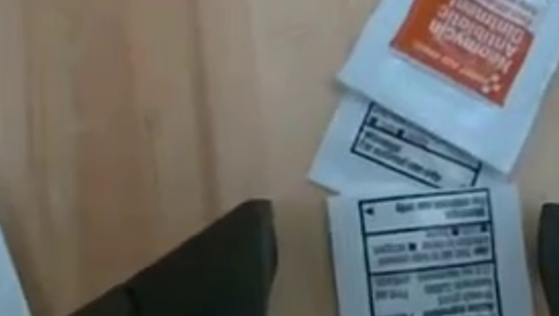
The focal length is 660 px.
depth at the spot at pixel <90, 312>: 2.8 inches
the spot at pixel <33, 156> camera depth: 3.8 inches
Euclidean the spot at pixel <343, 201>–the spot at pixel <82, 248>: 1.5 inches
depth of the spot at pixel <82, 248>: 3.8 inches
